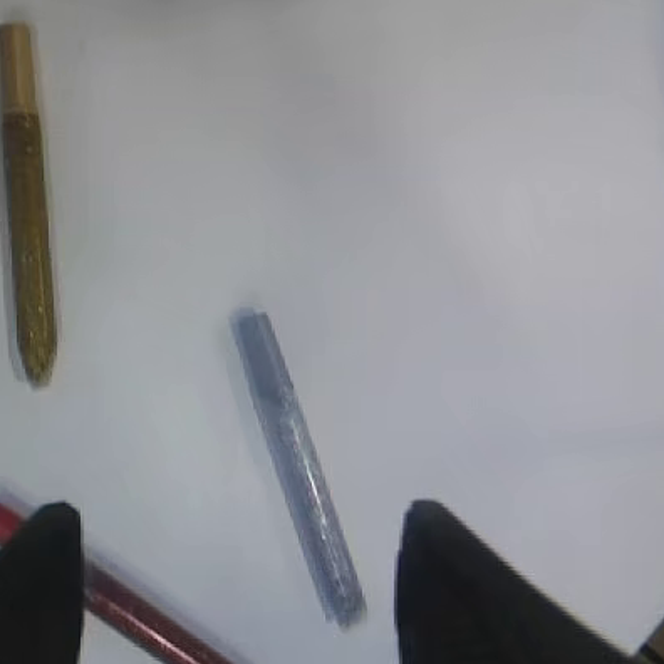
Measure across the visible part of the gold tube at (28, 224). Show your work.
Real size ≈ 13.1 cm
Endpoints: (14, 23), (40, 385)
Size in pixels = √((40 − 14)² + (385 − 23)²) = 363 px
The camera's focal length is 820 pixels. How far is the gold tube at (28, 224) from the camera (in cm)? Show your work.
Depth = focal length × real size / size in pixels = 820 × 13.1 / 363 = 29.6 cm
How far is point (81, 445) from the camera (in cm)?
31.4
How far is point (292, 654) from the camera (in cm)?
33.6
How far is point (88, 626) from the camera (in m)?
0.31
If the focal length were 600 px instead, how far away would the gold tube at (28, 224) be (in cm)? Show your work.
Depth = focal length × real size / size in pixels = 600 × 13.1 / 363 = 21.7 cm
